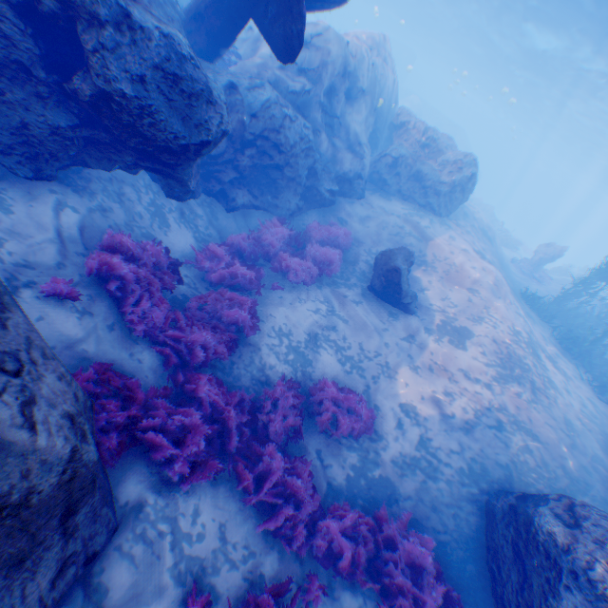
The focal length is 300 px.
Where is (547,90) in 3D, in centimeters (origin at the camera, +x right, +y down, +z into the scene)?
(2552, -2234, 3184)

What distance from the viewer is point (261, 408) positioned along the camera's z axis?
6.25m

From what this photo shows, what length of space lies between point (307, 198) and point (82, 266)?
8500 mm

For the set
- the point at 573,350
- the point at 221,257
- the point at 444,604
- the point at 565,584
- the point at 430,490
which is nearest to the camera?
the point at 565,584

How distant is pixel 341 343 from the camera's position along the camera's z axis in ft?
27.3

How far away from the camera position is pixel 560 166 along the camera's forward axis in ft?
199

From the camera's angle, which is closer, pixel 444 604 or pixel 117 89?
pixel 117 89

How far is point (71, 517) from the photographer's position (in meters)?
2.63

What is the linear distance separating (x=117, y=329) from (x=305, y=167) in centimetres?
846

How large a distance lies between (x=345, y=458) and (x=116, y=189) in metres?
8.10

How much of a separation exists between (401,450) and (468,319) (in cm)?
526

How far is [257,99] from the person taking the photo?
8594mm

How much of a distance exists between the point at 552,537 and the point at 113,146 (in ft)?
32.8

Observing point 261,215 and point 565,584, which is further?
point 261,215

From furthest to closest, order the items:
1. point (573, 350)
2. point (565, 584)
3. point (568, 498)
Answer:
point (573, 350) → point (568, 498) → point (565, 584)

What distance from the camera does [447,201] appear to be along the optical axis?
48.0 feet

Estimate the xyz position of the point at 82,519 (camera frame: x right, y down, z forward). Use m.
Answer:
(-2.04, 1.98, 2.79)

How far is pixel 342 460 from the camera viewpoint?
6.47 meters

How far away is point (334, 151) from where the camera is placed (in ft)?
38.4

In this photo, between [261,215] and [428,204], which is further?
[428,204]

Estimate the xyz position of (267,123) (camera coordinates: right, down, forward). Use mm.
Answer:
(-1085, -5339, 9016)

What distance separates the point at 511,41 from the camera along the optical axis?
27469mm

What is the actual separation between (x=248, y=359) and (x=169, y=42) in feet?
19.3
